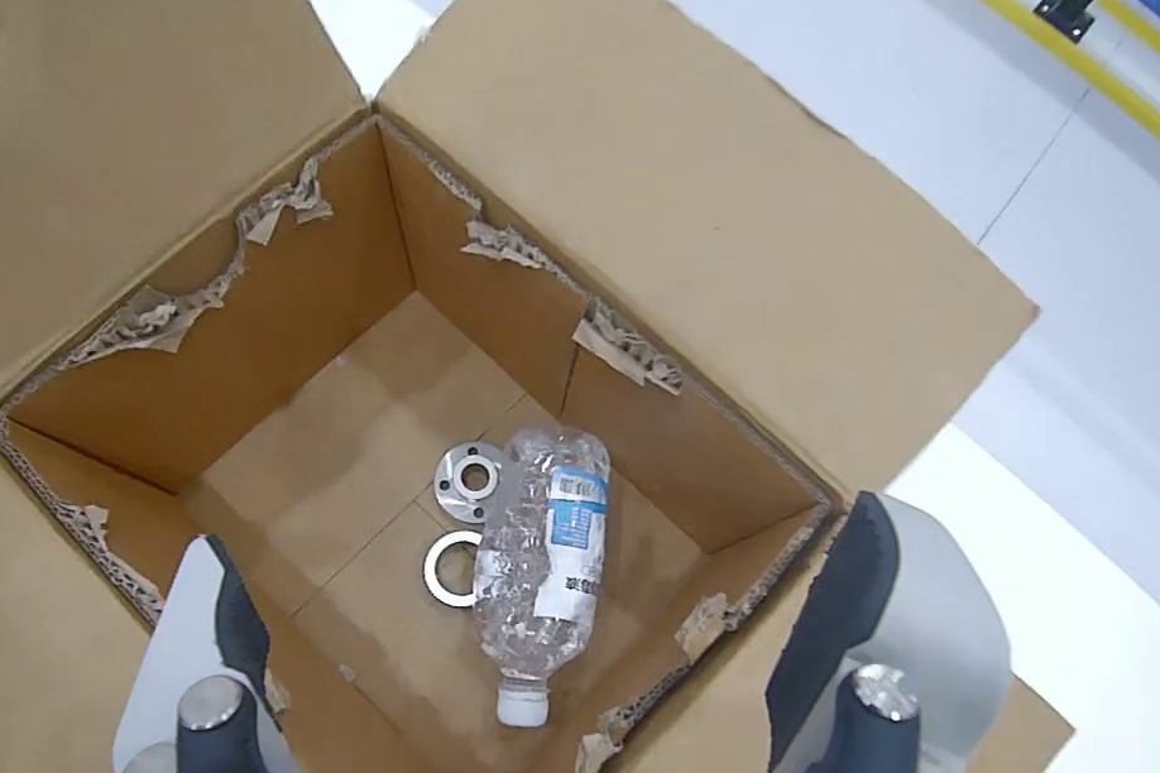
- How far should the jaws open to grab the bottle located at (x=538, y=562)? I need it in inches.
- 3.0in
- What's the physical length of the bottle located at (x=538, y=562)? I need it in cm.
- 17.3cm
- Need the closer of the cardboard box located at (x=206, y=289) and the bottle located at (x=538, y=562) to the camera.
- The cardboard box
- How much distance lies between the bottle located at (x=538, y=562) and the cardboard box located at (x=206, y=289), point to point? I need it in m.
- 0.225m
